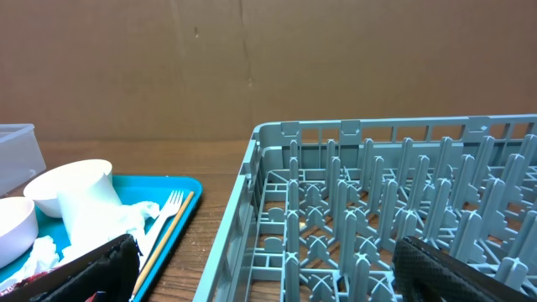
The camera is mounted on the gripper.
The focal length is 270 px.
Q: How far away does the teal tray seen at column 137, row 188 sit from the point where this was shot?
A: 0.475m
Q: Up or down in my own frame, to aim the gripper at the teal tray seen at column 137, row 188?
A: Down
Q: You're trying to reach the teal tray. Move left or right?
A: Left
